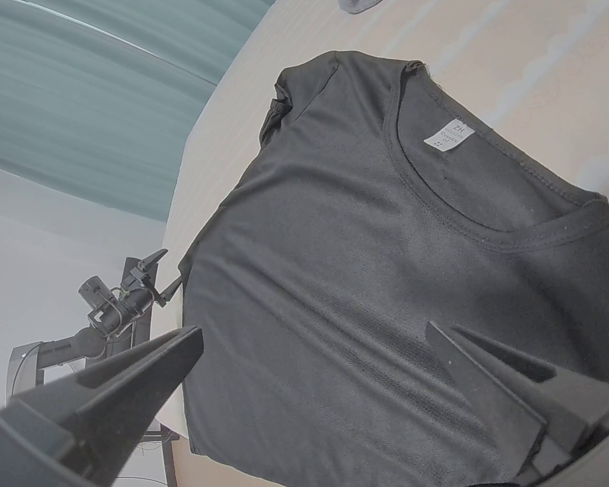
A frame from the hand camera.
- checking depth order, the spot at pixel <520, 94> or the spot at pixel <397, 30> nearer the camera?
- The spot at pixel <520, 94>.
- Does the spot at pixel <509, 209> appear closer to the camera than the spot at pixel <185, 344> in this picture? True or false?
- False.
- What distance is there between the spot at pixel <130, 36> and the spot at pixel <185, 344>?
- Roughly 1816 millimeters.
- What's the as-the-crow-flies distance from the spot at pixel <507, 248> to the spot at pixel <149, 121>?
- Roughly 2078 millimeters.
- How much is the distance from the spot at pixel <520, 94> to the spot at pixel <509, 209>?
- Roughly 82 millimeters.
- What's farther from the viewpoint: the spot at pixel <149, 121> or the spot at pixel <130, 36>?
- The spot at pixel <149, 121>.
- How far into the scene is the spot at pixel <507, 248>, counting from the camera?
- Roughly 114 millimeters.
